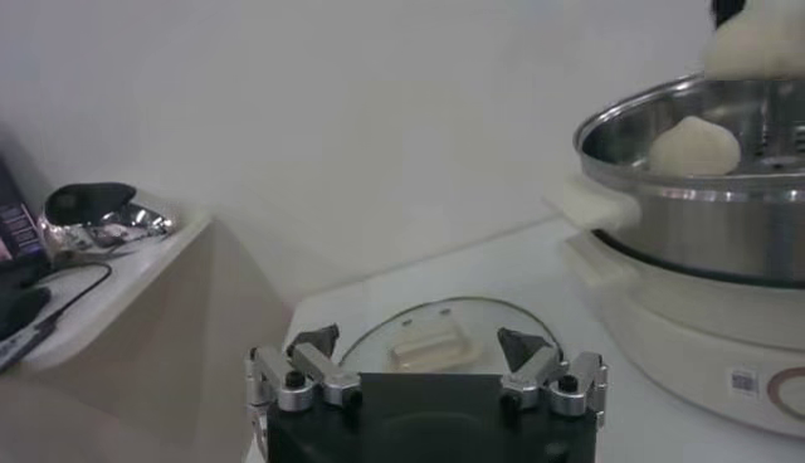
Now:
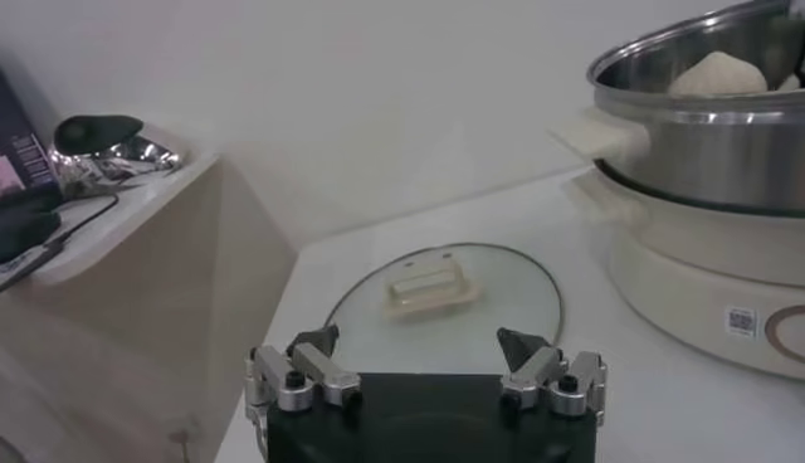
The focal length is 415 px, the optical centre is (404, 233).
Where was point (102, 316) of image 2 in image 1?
[87, 383]
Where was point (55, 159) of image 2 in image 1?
[45, 227]
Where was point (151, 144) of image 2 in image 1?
[143, 210]
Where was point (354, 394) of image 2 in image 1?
on the gripper
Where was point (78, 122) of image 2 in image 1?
[70, 191]
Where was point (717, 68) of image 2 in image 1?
[694, 132]
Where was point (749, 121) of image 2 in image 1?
[728, 199]
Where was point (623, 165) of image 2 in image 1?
[616, 232]
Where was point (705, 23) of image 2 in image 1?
[677, 87]
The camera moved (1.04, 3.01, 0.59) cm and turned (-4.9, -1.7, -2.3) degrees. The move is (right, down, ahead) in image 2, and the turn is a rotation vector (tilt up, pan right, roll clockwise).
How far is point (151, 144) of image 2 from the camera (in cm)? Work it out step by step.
In image 1: (143, 210)
Lens distortion: small
Without the rotation = (143, 210) rotated by (4.9, 1.7, 2.3) degrees = (159, 165)
Shift in y = 165 - 144 = 21 px
Pixels from centre = 165 - 233 = -68 px
Depth = (focal length * move down - pixels from centre * move ahead) / shift = (415 * 3.01 - (-68) * 0.59) / 21 = (1249.15 - (-40.12)) / 21 = 1289.27 / 21 = 61.4 cm
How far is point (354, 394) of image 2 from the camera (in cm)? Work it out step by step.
In image 1: it moves with the camera, so can't triangulate
Estimated depth: about 15.0 cm
